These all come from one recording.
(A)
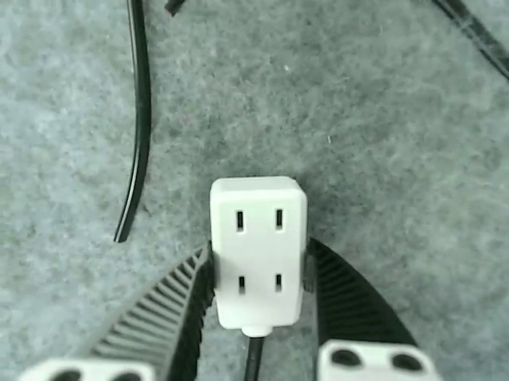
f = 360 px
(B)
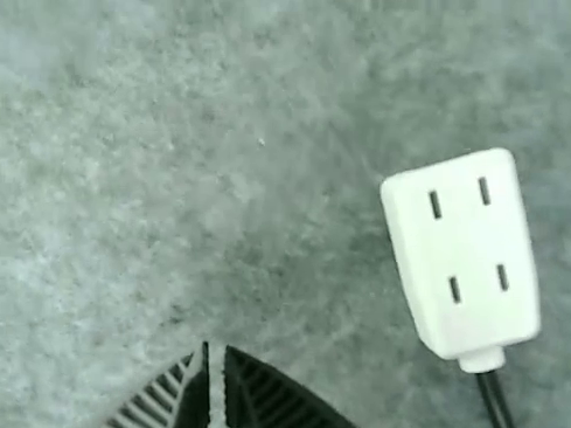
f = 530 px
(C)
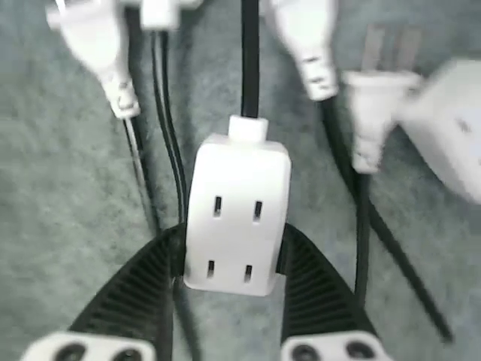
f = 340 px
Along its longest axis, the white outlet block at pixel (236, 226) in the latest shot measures 0.060 m.
